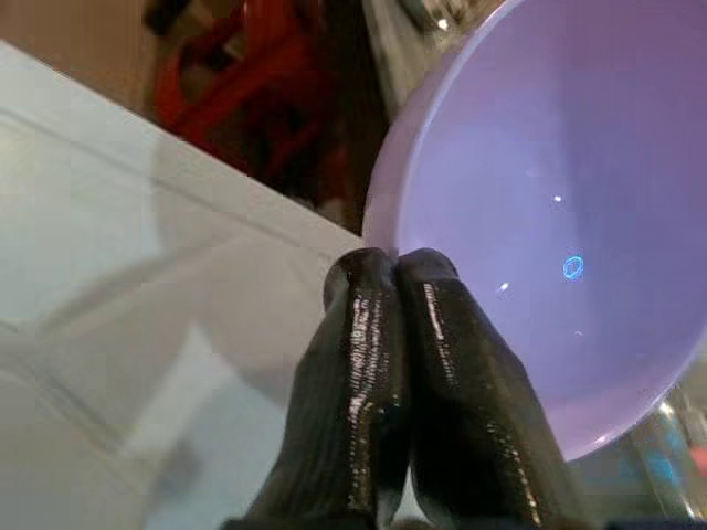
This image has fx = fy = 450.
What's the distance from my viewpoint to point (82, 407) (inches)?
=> ~4.8 inches
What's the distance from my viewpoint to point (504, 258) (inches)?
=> ~6.3 inches
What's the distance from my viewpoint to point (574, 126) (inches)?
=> ~5.9 inches
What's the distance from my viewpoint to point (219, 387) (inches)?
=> ~6.2 inches
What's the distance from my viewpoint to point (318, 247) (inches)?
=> ~9.5 inches
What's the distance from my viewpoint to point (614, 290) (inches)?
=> ~6.7 inches
